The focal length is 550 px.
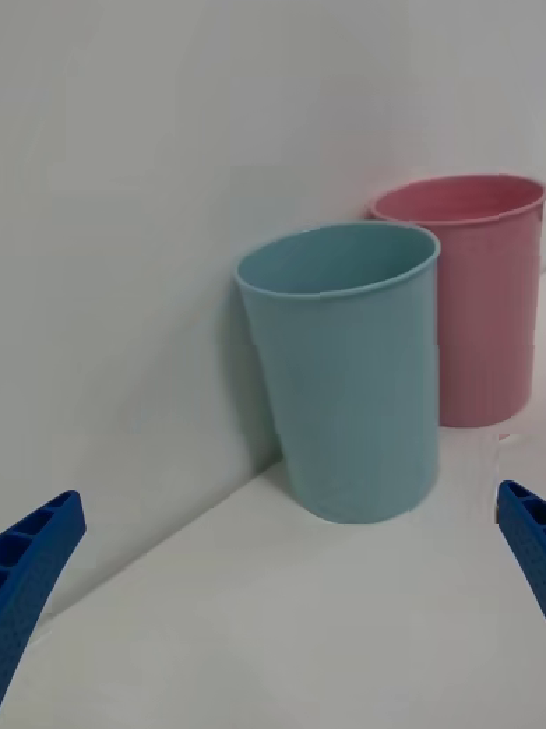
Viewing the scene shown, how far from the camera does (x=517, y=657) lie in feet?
1.18

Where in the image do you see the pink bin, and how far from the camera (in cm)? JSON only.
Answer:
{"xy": [472, 295], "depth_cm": 48.8}

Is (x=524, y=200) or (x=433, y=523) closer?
(x=433, y=523)

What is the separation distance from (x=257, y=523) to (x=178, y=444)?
4.07 inches

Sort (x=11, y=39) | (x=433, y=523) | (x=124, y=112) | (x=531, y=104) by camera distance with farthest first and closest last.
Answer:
(x=531, y=104) → (x=433, y=523) → (x=124, y=112) → (x=11, y=39)

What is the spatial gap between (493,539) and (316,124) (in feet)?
1.28

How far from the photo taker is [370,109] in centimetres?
52.4

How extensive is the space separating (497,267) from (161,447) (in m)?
0.34

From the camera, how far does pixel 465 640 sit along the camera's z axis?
0.38 m

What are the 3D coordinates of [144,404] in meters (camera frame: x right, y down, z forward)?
(-0.107, 0.033, 0.466)

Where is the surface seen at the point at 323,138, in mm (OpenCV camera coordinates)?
(47, -209, 500)

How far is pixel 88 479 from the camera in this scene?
1.492 feet

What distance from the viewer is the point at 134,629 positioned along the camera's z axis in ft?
1.44

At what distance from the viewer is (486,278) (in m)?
0.48

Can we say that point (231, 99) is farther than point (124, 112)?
Yes

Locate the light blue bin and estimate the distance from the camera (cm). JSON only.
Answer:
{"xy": [342, 374], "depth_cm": 40.8}

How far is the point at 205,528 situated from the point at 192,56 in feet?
1.31

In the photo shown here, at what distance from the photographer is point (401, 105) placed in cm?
54.8

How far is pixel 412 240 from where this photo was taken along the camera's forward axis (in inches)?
18.24
